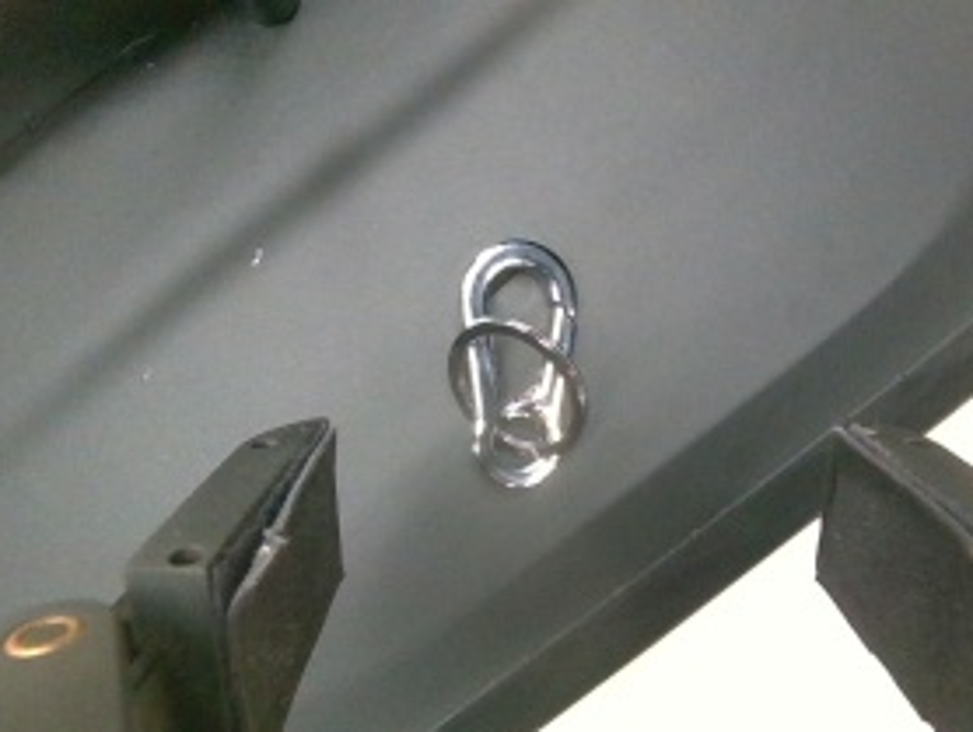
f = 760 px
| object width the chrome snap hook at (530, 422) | 26 millimeters |
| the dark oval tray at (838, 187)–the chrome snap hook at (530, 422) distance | 82 millimeters |
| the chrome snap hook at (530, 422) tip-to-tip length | 50 millimeters |
